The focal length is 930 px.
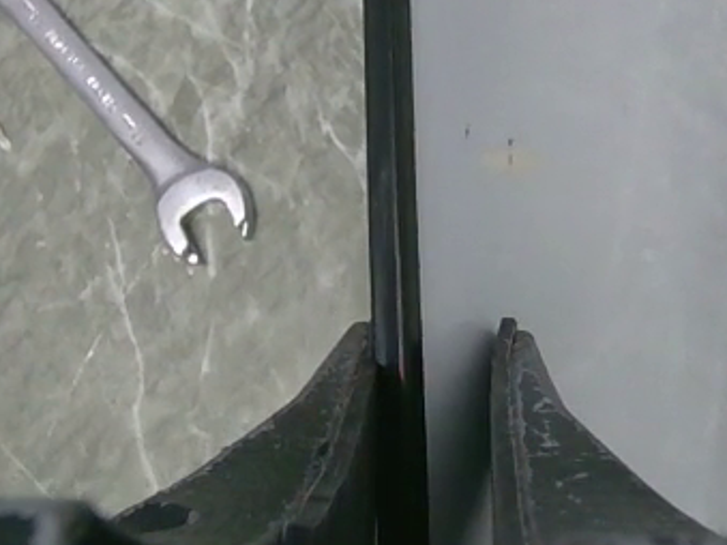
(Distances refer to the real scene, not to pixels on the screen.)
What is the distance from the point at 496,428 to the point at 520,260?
62mm

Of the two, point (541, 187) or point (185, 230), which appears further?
point (185, 230)

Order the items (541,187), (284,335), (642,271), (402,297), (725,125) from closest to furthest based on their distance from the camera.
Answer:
(402,297) < (541,187) < (642,271) < (725,125) < (284,335)

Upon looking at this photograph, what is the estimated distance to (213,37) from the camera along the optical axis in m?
0.449

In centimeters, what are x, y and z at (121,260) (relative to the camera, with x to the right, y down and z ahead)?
(-11.0, -0.6, 44.6)

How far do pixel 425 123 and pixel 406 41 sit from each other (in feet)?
0.042

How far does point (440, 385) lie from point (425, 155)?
1.35 inches

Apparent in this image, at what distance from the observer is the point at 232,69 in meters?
0.446

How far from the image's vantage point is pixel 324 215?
429 millimetres

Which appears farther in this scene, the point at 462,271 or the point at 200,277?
the point at 200,277

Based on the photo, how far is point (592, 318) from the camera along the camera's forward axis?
17.9 cm

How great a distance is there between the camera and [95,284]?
0.447 m

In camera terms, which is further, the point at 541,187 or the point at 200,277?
the point at 200,277

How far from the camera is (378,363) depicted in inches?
4.88

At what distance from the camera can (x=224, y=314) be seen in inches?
17.06

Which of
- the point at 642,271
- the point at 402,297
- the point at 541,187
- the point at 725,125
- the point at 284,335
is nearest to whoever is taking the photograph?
the point at 402,297

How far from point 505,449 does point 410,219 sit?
4.8cm

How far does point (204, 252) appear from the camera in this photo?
0.438 meters

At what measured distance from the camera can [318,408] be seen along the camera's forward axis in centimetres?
10.7

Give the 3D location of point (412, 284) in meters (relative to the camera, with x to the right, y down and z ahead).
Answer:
(0.007, 0.002, 0.131)

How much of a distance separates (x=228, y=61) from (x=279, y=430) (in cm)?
36.9

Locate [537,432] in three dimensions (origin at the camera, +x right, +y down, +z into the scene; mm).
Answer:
(19, 17, 98)
